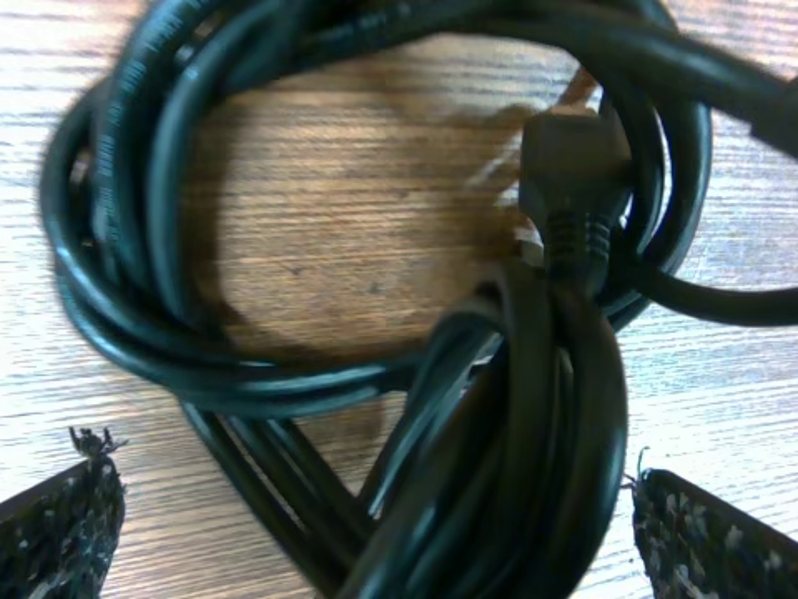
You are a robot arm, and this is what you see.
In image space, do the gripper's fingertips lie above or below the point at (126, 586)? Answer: above
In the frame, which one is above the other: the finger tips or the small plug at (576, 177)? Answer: the small plug at (576, 177)
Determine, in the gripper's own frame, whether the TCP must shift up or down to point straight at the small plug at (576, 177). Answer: up
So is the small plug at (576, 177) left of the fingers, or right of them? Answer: right
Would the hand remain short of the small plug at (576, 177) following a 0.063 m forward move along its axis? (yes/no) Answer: no
